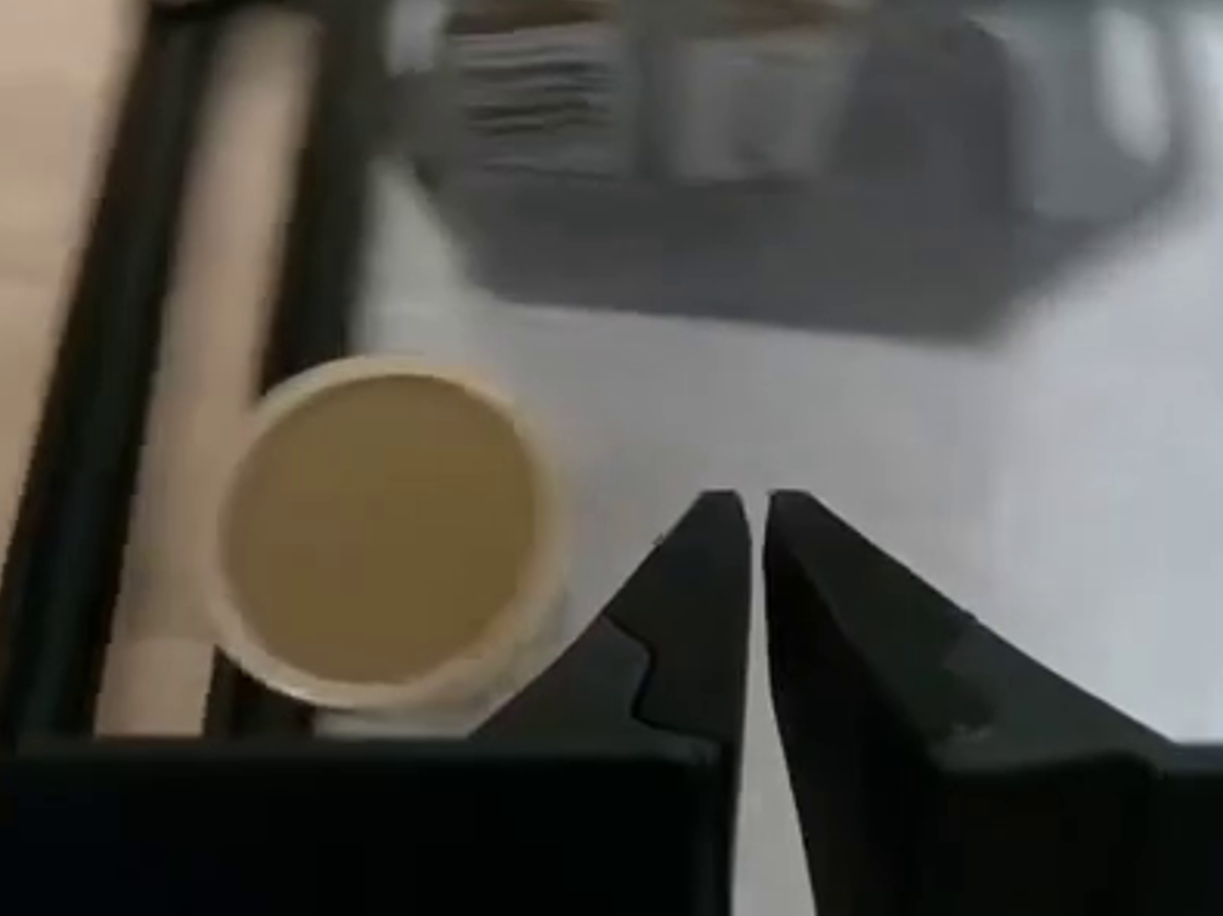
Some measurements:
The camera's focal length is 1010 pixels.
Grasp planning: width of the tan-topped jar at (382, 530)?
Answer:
To grasp the tan-topped jar at (382, 530), the gripper must open about 60 mm.
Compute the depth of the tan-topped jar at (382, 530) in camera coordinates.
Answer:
The camera sees the tan-topped jar at (382, 530) at a depth of 175 mm.
